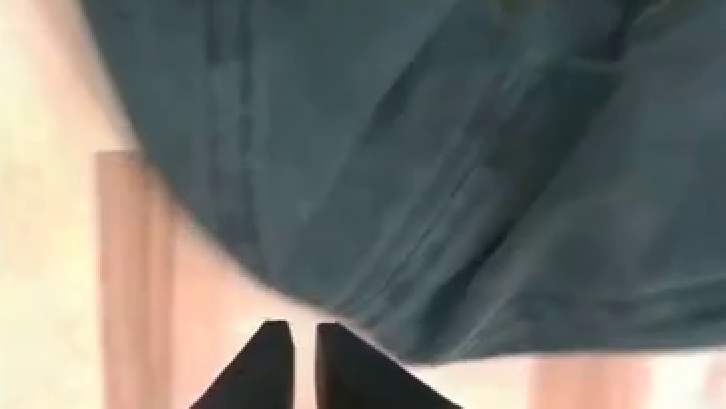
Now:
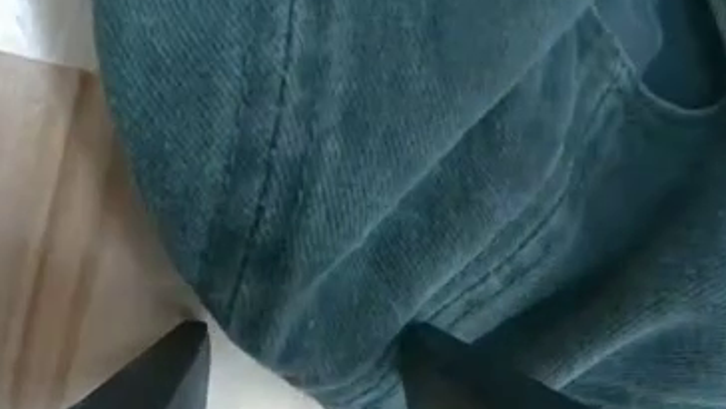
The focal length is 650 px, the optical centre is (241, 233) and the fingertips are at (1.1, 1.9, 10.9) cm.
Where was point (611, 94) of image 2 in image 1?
[528, 75]
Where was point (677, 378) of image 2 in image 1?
[588, 278]
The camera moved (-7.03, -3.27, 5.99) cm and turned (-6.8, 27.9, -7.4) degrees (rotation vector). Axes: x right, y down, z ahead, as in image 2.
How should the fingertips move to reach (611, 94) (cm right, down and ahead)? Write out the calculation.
Match in image 1: (528, 75)
Lens distortion: small
Corrected for the turn = (528, 75) rotated by (6.8, -27.9, 7.4) degrees = (220, 25)
Parallax in x = 220 - 611 = -391 px
Pixels from centre = 220 - 241 = -21 px
Depth = (focal length * move right - pixels from centre * move ahead) / parallax = (650 * (-7.03) - (-21) * 5.99) / (-391) = (-4569.5 - (-125.79)) / (-391) = -4443.71 / (-391) = 11.4 cm
Right of the camera = (x - centre x) * depth / focal length = (611 - 241) * 11.4 / 650 = 6.5 cm
Down from the camera = (y - centre y) * depth / focal length = (94 - 233) * 11.4 / 650 = -2.4 cm
Offset = (right, down, depth) - fingertips = (6.5, -2.4, 11.4) - (1.1, 1.9, 10.9) = (5.4, -4.3, 0.5) cm
Would the fingertips close on that exact spot? no
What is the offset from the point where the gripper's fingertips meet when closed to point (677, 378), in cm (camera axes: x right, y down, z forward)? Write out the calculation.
Match in image 1: (588, 278)
Lens distortion: small
Corrected for the turn = (588, 278) rotated by (6.8, -27.9, 7.4) degrees = (240, 219)
Parallax in x = 240 - 677 = -437 px
Pixels from centre = 240 - 241 = -1 px
Depth = (focal length * move right - pixels from centre * move ahead) / parallax = (650 * (-7.03) - (-1) * 5.99) / (-437) = (-4569.5 - (-5.99)) / (-437) = -4563.51 / (-437) = 10.4 cm
Right of the camera = (x - centre x) * depth / focal length = (677 - 241) * 10.4 / 650 = 7.0 cm
Down from the camera = (y - centre y) * depth / focal length = (378 - 233) * 10.4 / 650 = 2.3 cm
Offset = (right, down, depth) - fingertips = (7.0, 2.3, 10.4) - (1.1, 1.9, 10.9) = (5.9, 0.4, -0.5) cm
Would the fingertips close on that exact spot? no
